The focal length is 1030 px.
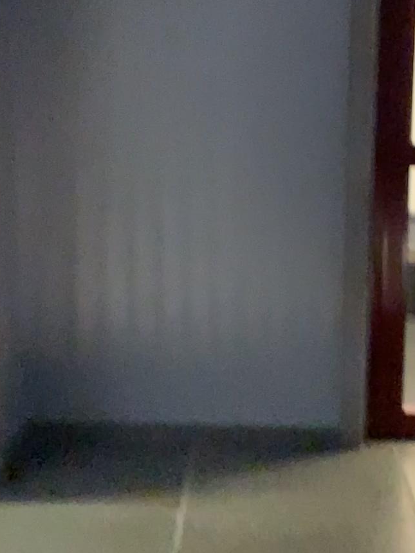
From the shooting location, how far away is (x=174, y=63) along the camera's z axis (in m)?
3.64

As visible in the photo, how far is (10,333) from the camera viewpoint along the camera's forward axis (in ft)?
12.8

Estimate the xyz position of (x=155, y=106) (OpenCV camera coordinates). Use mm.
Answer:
(-186, -606, 3675)

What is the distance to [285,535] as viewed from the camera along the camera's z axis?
305 cm

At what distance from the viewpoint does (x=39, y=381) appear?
154 inches

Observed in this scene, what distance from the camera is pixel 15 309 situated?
386 cm

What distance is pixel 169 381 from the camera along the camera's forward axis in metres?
3.87

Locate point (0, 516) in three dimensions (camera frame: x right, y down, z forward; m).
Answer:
(-0.63, 0.73, 3.14)

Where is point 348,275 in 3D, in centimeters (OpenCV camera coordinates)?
(51, 0, 375)

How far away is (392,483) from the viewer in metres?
3.45

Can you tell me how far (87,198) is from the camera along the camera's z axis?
376 centimetres

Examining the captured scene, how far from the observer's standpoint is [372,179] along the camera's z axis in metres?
3.73

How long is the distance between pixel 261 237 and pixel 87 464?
1011 mm
